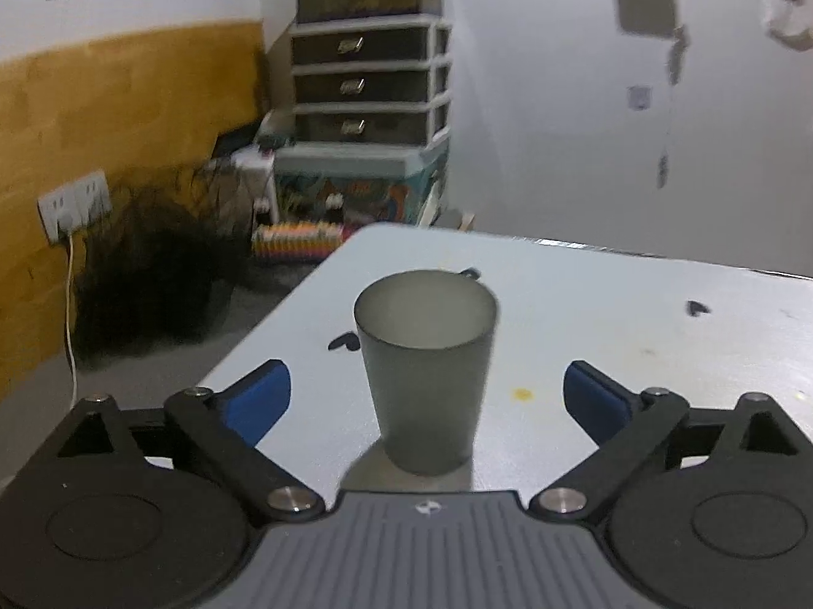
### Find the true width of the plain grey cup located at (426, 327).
6.5 cm

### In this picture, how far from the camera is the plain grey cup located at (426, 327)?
27.6 cm

